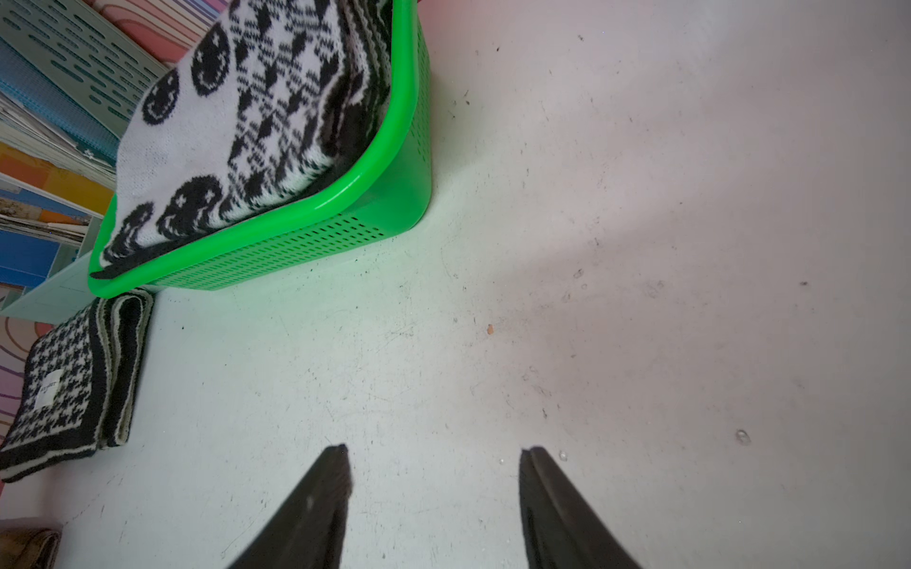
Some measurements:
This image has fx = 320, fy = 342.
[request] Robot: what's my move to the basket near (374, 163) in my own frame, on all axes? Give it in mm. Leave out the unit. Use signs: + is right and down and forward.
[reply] [-37, -66, +114]
